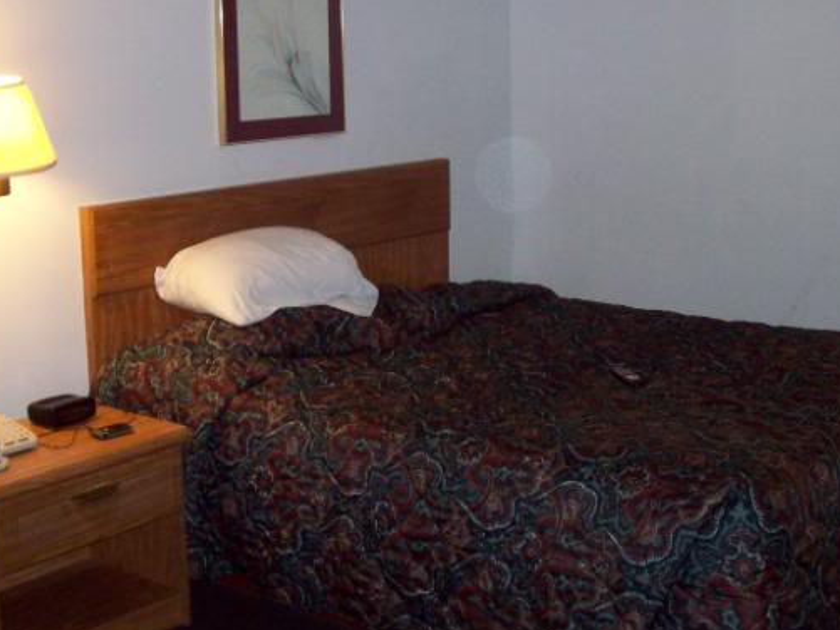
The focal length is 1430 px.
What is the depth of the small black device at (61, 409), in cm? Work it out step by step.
Opposite edges: (27, 417), (96, 406)
True span: about 18.6 cm
Apparent span = sqrt((96 - 27)^2 + (417 - 406)^2) = 70 px
Distance from the camera = focal length * true span / apparent span = 1430 * 18.6 / 70 = 380.0 cm
